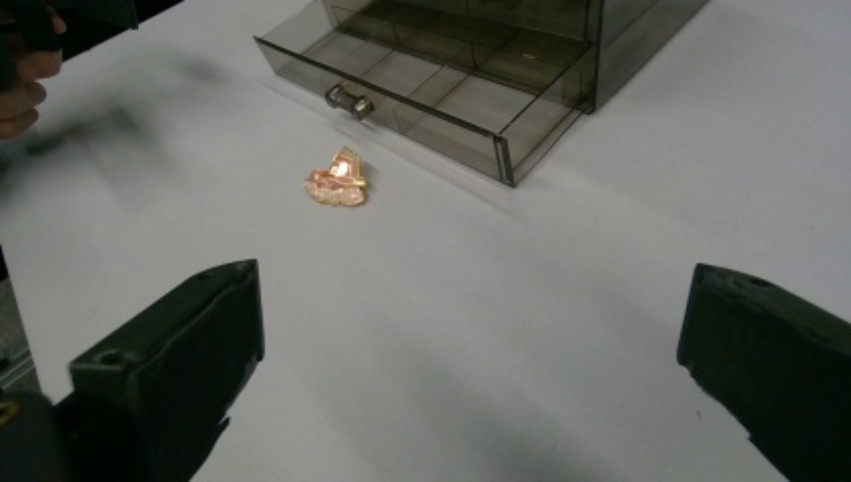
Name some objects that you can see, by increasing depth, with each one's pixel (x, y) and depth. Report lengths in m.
shiny gold hair clip: [342, 183]; 0.229 m
transparent gray drawer box: [488, 87]; 0.259 m

